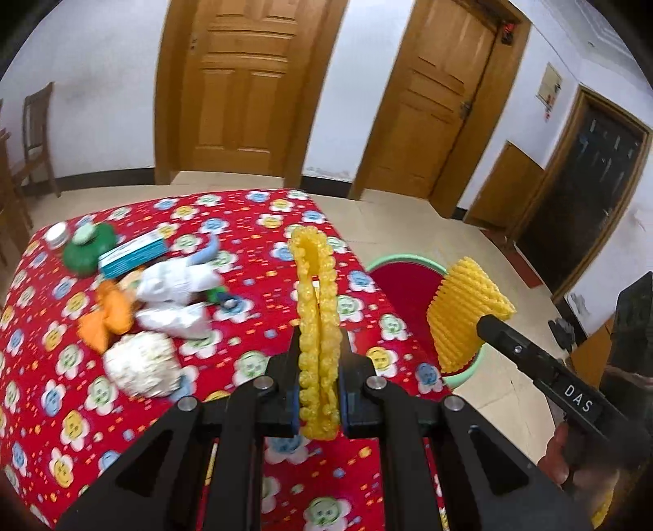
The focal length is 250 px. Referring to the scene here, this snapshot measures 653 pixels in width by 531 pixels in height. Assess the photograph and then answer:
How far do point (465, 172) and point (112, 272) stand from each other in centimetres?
219.6

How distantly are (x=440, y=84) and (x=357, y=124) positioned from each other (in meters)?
0.824

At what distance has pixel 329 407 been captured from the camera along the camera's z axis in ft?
0.234

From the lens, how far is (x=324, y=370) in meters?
0.075

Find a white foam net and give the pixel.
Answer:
(139, 364)

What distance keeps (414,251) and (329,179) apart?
0.722m

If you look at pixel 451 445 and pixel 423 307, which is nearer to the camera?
pixel 451 445

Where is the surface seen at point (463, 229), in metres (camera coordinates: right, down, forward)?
(1.216, -0.351, 1.928)

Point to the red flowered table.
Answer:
[61,409]

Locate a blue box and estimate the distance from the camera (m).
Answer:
(135,253), 0.224 m

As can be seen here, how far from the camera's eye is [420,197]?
2.112m

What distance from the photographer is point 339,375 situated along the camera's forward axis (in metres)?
0.074

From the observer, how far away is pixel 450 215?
195.4 cm

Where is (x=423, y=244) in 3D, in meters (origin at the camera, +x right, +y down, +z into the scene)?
(0.659, -0.169, 1.559)

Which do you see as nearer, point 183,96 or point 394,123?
point 183,96

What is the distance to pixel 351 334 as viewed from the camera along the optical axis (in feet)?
0.853

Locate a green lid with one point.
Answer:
(88, 249)

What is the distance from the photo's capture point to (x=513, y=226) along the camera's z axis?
2044 mm

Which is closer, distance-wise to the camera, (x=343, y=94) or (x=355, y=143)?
(x=343, y=94)

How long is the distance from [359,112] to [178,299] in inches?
58.23

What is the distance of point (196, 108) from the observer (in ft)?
4.001

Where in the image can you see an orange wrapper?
[108,315]

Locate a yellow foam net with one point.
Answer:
(316, 286)
